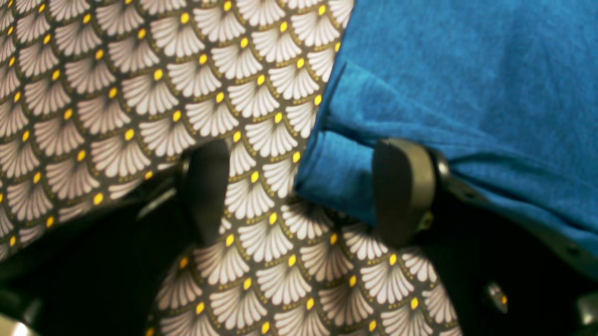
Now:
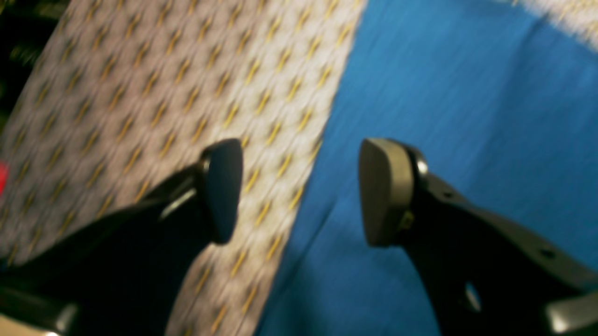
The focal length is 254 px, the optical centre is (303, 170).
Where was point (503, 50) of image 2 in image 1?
[506, 24]
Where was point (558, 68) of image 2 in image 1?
[572, 48]
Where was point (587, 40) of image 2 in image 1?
out of view
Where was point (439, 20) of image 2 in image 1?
out of view
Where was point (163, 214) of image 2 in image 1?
on the gripper
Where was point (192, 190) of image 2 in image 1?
on the gripper
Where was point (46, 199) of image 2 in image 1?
out of view
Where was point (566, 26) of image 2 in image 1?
out of view
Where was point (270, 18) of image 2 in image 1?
out of view
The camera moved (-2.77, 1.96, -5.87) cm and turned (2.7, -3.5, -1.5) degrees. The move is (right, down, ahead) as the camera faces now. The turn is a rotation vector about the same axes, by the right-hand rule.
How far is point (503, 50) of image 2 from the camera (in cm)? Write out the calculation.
Same point in image 1: (506, 24)
Lens distortion: small
Without the rotation = (506, 24) rotated by (-2.7, 3.5, 1.5) degrees = (531, 38)
Shift in x = 531 - 503 = 28 px
Pixels from centre = 531 - 303 = 228 px
Depth = (focal length × move right - pixels from centre × move ahead) / shift = (254 × (-2.77) - 228 × (-5.87)) / 28 = (-703.58 - (-1338.36)) / 28 = 634.78 / 28 = 22.7 cm
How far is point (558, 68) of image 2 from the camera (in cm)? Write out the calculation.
Same point in image 1: (572, 48)
Lens distortion: too large to triangulate
Depth ≈ 22.5 cm
